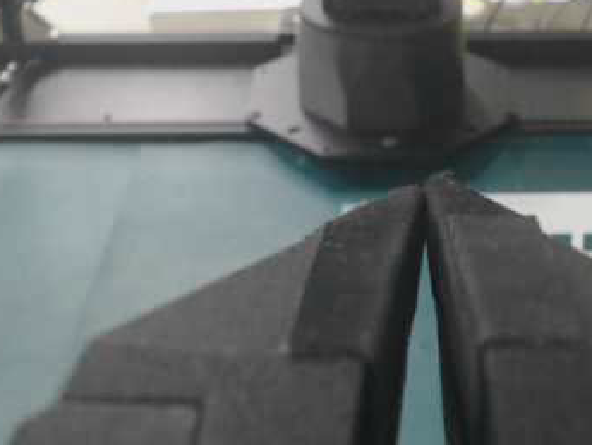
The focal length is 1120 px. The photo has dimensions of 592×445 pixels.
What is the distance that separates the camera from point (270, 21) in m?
1.075

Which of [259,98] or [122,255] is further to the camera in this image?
[259,98]

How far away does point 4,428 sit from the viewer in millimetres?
571

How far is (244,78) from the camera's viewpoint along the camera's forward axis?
91.3cm

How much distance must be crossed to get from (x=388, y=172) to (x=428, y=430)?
0.261 m

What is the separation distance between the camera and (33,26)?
98.4cm

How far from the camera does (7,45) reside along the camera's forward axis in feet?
3.110

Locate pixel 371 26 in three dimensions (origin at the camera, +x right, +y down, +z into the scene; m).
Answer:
(0.050, -0.131, 0.740)

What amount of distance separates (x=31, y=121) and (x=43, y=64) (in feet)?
0.379

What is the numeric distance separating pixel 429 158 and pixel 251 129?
140 mm

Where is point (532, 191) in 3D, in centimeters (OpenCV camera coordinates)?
(15.8, -2.0, 73.5)

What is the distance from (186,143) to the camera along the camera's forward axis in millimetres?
818

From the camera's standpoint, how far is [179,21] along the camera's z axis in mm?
1079

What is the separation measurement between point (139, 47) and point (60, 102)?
3.62 inches

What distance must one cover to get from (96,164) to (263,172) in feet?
0.391

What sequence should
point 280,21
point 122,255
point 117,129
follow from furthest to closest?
point 280,21 > point 117,129 > point 122,255

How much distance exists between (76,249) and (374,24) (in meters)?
0.243

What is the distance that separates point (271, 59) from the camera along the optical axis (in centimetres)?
94.2

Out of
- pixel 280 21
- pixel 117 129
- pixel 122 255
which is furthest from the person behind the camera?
pixel 280 21

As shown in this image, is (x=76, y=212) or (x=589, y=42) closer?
(x=76, y=212)

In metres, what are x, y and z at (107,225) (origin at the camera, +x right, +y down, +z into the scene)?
(-0.121, 0.002, 0.727)

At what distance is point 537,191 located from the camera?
0.734 metres

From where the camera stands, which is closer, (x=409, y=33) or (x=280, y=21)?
(x=409, y=33)
